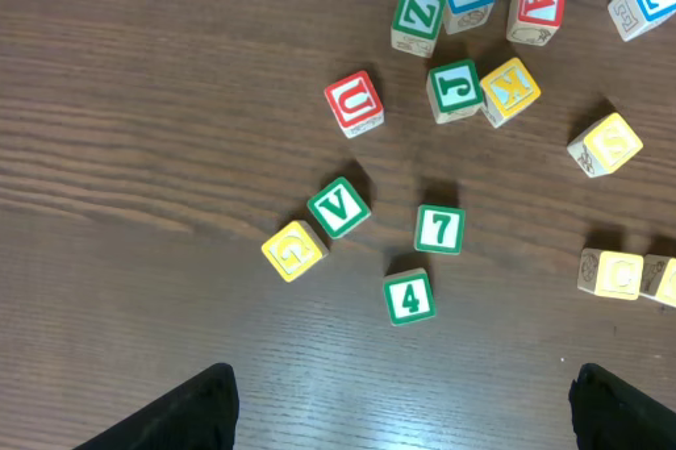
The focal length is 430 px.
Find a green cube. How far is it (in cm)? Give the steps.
Location: (338, 208)
Opposite edges: (319, 223), (358, 193)
Size in the image = √((358 - 319)² + (223 - 193)²) = 49 px
True size ≈ 3.2 cm
Distance = focal length · true size / size in the image = 430 · 3.2 / 49 = 28.1 cm
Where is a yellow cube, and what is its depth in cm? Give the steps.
Location: (295, 249)
Opposite edges: (274, 265), (314, 235)
Size in the image = √((314 - 274)² + (265 - 235)²) = 50 px
True size ≈ 3.3 cm
Distance = focal length · true size / size in the image = 430 · 3.3 / 50 = 28.4 cm
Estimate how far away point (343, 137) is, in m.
0.308
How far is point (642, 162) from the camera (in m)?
0.311
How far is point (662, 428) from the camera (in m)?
0.063
